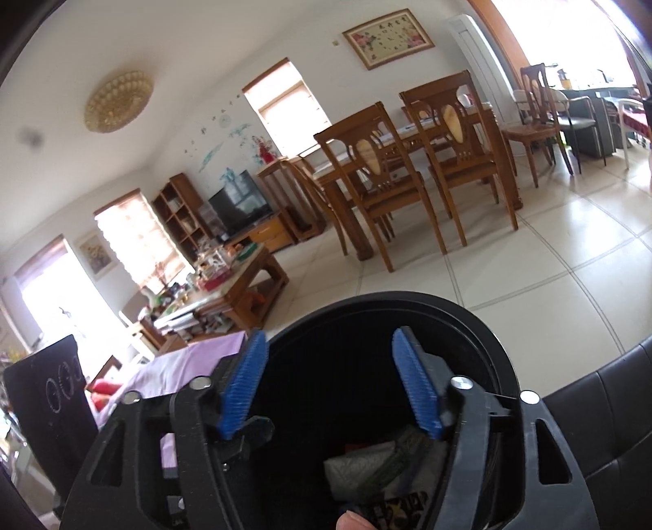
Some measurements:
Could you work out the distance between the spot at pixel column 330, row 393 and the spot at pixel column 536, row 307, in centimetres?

~107 centimetres

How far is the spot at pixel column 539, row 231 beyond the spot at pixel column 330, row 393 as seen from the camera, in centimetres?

~84 centimetres

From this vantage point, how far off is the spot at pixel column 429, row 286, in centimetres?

~138 centimetres

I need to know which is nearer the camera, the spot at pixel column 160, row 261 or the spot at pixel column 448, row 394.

the spot at pixel column 448, row 394

